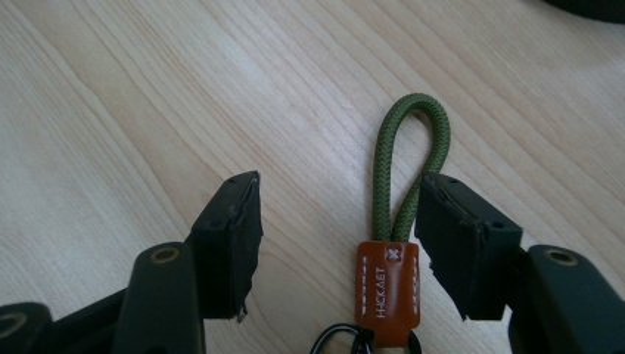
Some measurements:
measured depth of the key strap @ 401,214: 5 inches
the surface at 61,55 z-depth: 6 inches
range to the surface at 179,49: 6 inches
farther from viewpoint the surface at 28,16 vs the surface at 515,283: the surface at 28,16
distance from camera to the surface at 587,241: 5 inches
real distance the key strap @ 401,214 to the surface at 179,49: 5 inches
the surface at 72,73 distance to camera: 6 inches
measured depth of the surface at 126,250: 5 inches
